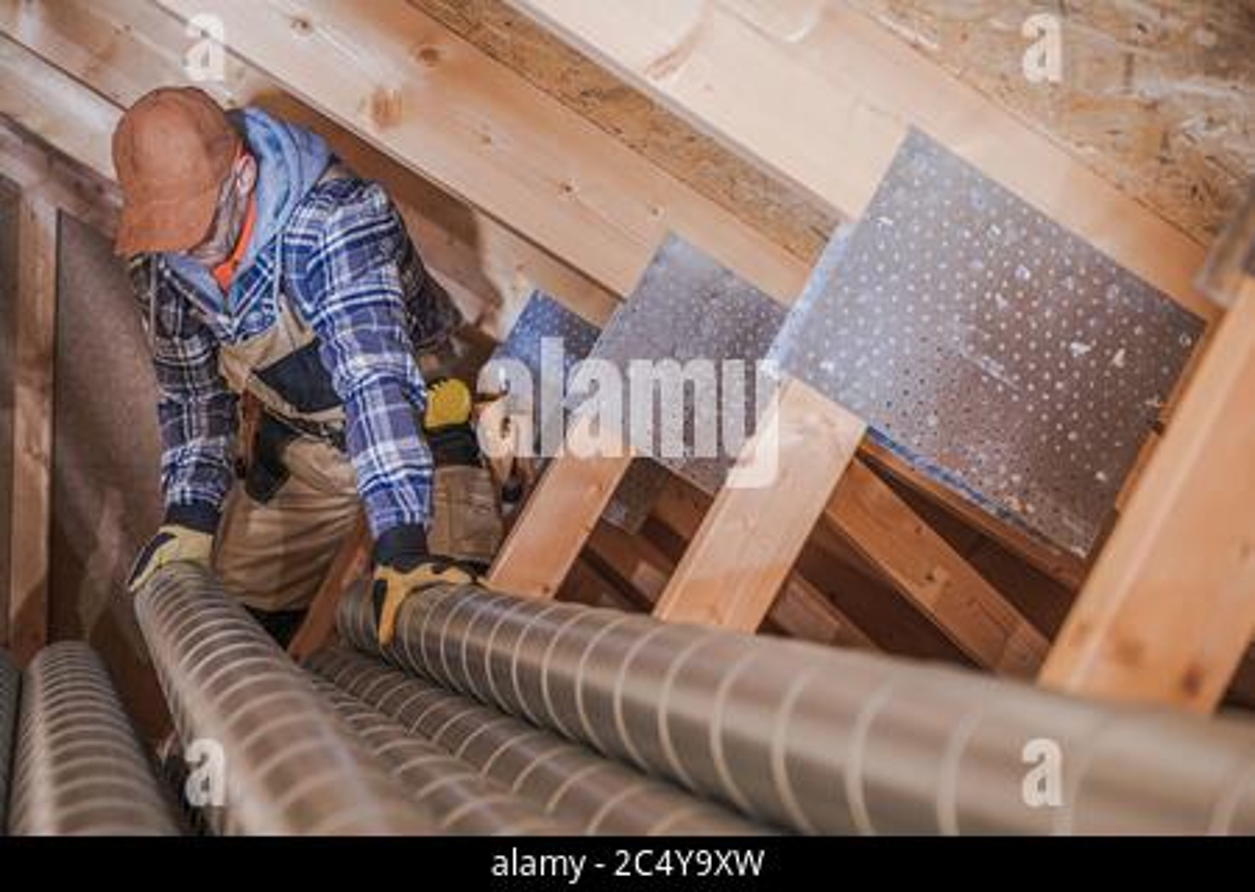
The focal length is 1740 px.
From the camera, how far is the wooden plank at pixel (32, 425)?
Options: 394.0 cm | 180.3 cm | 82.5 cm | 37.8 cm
394.0 cm
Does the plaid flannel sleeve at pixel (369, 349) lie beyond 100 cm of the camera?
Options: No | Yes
Yes
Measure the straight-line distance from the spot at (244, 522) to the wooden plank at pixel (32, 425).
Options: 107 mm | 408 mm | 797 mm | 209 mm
797 mm
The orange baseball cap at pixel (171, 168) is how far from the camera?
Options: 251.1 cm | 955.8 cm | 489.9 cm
251.1 cm
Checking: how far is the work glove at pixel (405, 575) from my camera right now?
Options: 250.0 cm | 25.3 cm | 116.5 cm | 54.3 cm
250.0 cm
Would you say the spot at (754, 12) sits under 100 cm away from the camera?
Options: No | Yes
No
